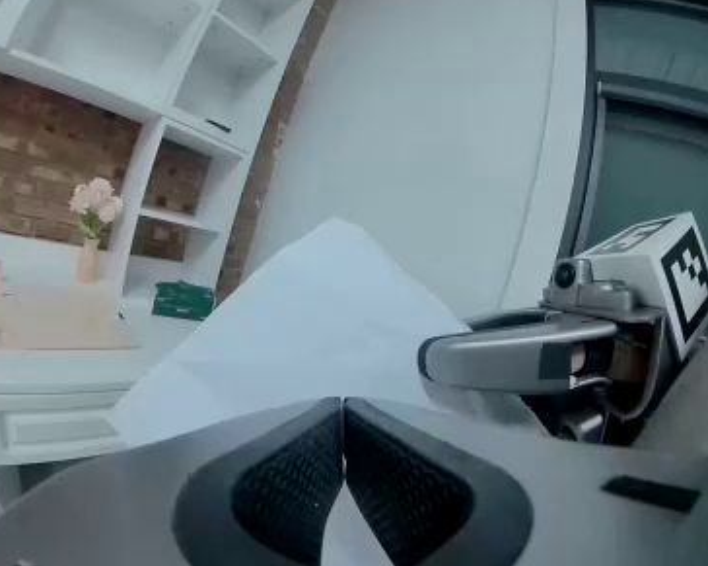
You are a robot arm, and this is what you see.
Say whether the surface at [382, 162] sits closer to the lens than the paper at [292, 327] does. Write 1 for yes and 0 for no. 0
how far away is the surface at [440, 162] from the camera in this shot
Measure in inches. The surface at [440, 162] sits about 33.8 in away.
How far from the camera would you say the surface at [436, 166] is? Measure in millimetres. 866 mm from the camera.
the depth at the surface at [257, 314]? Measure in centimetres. I'd estimate 15.4 cm.
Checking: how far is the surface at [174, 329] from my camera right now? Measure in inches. About 26.3 in from the camera.
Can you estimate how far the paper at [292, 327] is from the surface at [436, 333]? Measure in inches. About 3.1 in.
